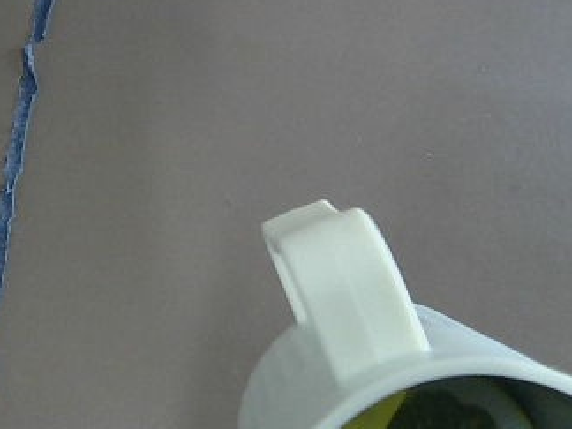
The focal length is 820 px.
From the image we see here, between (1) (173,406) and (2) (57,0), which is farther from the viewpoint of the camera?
(1) (173,406)

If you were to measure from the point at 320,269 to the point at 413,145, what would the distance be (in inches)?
10.67

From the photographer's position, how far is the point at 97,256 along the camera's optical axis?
39.9 centimetres

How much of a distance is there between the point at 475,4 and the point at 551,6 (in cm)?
4.8

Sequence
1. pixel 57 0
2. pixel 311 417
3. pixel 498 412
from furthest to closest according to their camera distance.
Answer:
pixel 57 0, pixel 498 412, pixel 311 417

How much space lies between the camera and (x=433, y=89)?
441 mm

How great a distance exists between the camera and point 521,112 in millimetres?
464

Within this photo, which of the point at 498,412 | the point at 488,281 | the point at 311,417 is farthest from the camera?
the point at 488,281

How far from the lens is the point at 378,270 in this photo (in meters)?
0.185

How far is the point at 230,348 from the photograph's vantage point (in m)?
0.435

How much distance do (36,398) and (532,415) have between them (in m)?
0.261

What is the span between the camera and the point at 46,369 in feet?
1.322

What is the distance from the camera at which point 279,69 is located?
0.408 m

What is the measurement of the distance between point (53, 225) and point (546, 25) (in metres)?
0.285

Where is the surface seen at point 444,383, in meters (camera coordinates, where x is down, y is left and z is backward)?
(0.045, -0.042, -0.229)

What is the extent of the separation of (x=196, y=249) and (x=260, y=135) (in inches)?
2.61

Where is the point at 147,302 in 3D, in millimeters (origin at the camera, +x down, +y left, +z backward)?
(44, 70, -413)

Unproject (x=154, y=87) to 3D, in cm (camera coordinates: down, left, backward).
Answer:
(-6.1, 6.3, -38.8)

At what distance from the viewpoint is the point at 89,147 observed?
1.260 feet

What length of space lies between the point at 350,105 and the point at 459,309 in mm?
140

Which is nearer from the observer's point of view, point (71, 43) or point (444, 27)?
point (71, 43)

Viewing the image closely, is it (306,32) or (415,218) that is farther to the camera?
(415,218)

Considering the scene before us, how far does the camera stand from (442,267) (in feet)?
1.542
